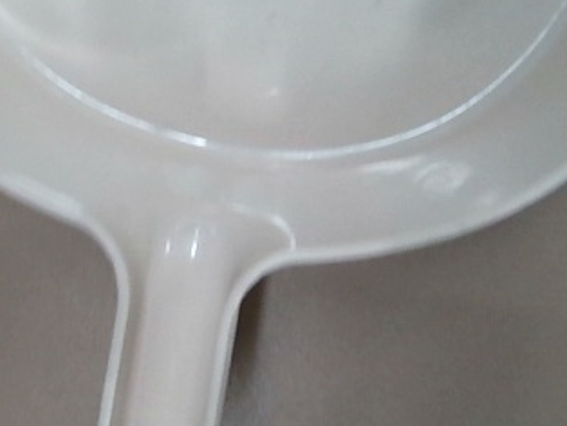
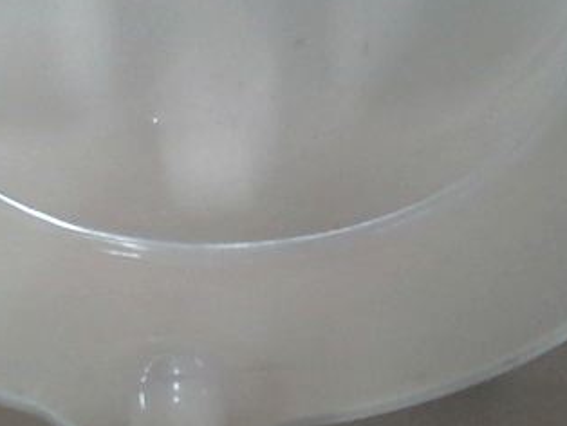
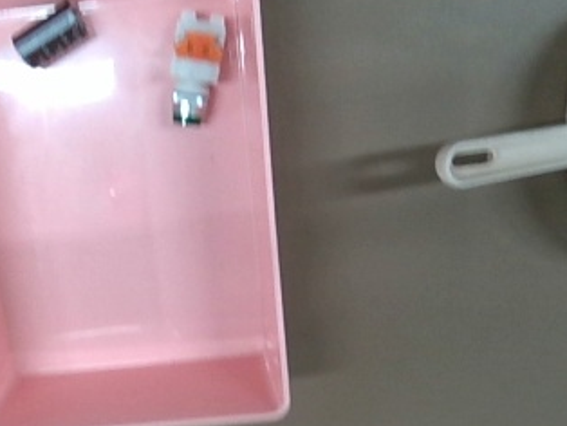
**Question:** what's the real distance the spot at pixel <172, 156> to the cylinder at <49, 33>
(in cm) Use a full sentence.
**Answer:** The actual distance between the spot at pixel <172, 156> and the cylinder at <49, 33> is close to 13.1 centimeters.

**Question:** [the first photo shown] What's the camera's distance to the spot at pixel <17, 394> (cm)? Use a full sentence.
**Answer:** Looking through the camera, the spot at pixel <17, 394> is about 25.0 centimeters away.

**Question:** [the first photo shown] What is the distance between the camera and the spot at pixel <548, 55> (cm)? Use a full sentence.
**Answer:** The depth of the spot at pixel <548, 55> is 20.9 centimeters.

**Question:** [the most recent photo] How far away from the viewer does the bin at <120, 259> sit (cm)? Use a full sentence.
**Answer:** The camera is separated from the bin at <120, 259> by 57.1 centimeters.

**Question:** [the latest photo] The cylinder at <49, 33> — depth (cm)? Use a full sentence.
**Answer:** From the look of it, the cylinder at <49, 33> is 51.1 centimeters from the camera.

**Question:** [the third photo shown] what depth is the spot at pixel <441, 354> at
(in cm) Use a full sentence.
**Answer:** The picture puts the spot at pixel <441, 354> at a depth of 61.8 centimeters.

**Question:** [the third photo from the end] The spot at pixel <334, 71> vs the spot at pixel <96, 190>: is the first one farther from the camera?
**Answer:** yes

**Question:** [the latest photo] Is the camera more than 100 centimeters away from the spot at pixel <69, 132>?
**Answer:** no

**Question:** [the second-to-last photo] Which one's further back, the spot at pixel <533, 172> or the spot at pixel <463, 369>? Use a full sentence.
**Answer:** As for the spot at pixel <533, 172> and the spot at pixel <463, 369>, the farther away is the spot at pixel <533, 172>.

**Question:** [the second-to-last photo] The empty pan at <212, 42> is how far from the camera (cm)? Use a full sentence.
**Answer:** The empty pan at <212, 42> lies at roughly 18.3 centimeters from the camera.

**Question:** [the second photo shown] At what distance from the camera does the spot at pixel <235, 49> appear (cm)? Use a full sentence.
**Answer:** The picture puts the spot at pixel <235, 49> at a depth of 18.4 centimeters.

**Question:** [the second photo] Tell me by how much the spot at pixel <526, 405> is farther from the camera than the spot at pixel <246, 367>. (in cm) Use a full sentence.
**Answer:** Along the optical axis, the spot at pixel <526, 405> lies beyond the spot at pixel <246, 367> by 9.5 centimeters.

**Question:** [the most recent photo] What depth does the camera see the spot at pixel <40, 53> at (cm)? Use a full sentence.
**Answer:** Looking through the camera, the spot at pixel <40, 53> is about 52.0 centimeters away.

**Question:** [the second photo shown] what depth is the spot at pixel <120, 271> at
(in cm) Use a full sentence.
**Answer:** The depth of the spot at pixel <120, 271> is 18.1 centimeters.

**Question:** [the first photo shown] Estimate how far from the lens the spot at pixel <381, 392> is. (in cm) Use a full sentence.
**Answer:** The range from the camera to the spot at pixel <381, 392> is 24.7 centimeters.

